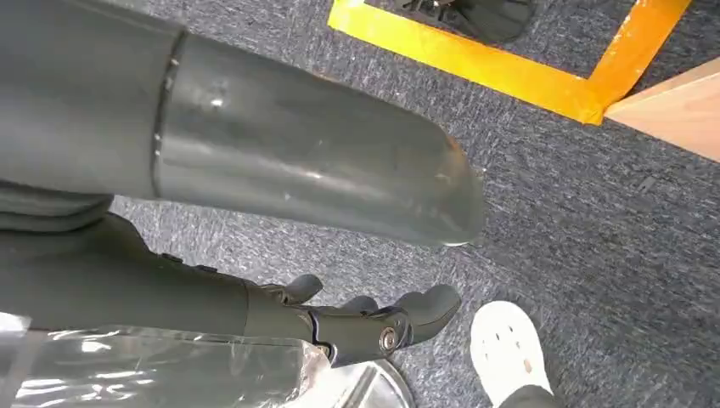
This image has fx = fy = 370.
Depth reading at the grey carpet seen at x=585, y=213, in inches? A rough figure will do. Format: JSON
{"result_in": 23}

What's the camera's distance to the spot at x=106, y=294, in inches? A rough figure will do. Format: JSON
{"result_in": 5}

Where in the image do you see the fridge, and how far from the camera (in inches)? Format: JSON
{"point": null, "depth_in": null}

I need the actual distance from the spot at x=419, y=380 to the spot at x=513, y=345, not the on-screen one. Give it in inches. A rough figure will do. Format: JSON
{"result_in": 9}

